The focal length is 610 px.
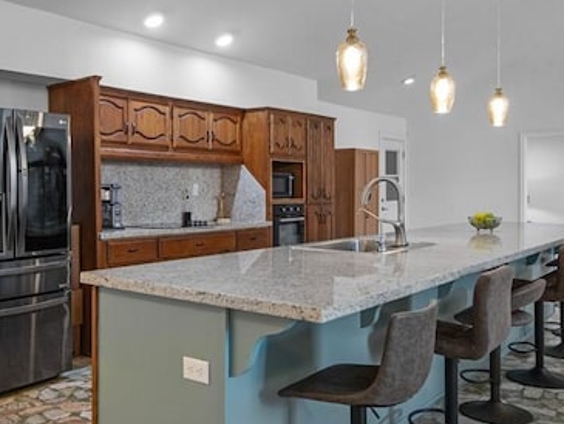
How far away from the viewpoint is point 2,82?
14.2 feet

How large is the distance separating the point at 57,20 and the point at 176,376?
10.5 feet

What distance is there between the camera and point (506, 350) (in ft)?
16.1

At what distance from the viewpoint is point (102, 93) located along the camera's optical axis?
4.56 meters

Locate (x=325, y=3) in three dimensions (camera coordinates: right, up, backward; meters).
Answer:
(0.38, 1.85, -5.44)

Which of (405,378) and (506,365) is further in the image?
(506,365)

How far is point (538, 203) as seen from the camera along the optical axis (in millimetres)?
13030

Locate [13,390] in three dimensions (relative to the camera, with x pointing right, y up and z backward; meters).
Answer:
(-1.69, -1.12, -3.73)

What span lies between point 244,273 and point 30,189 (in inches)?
78.2

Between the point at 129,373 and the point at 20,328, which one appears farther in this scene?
the point at 20,328

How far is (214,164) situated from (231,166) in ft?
0.58

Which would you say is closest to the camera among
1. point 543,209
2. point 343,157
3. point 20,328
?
point 20,328

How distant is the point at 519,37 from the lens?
795cm

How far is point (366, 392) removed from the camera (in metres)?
2.01

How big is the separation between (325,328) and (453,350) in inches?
21.6

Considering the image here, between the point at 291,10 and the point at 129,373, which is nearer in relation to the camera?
the point at 129,373

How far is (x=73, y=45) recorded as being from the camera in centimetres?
441

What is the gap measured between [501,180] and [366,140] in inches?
86.2

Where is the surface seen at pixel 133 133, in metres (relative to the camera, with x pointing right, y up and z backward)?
(-1.20, 0.63, -4.83)

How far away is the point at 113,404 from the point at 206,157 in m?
3.47

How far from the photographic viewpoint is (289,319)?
187cm

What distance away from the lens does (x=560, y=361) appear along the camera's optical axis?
4660 mm

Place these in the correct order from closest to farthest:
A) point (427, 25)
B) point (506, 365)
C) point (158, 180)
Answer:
point (506, 365)
point (158, 180)
point (427, 25)
